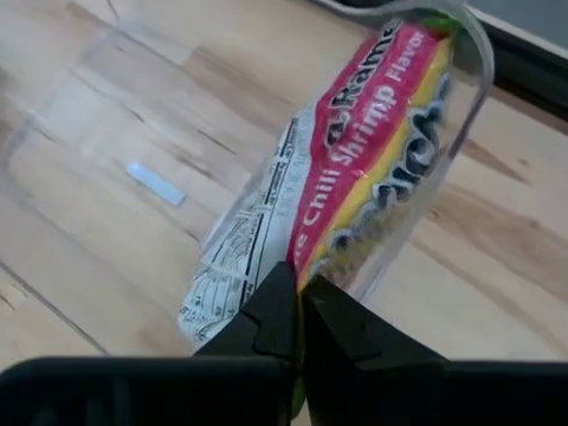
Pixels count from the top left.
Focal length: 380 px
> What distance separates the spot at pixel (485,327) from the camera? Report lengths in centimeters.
Roughly 21 centimeters.
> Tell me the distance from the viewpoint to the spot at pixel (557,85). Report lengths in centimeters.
Roughly 23 centimeters.
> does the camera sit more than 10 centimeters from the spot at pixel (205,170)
Yep.
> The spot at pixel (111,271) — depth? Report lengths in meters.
Roughly 0.23 meters.
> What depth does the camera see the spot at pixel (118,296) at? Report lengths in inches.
Roughly 9 inches.
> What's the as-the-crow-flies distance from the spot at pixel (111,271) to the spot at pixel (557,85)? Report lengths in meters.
Roughly 0.28 meters.
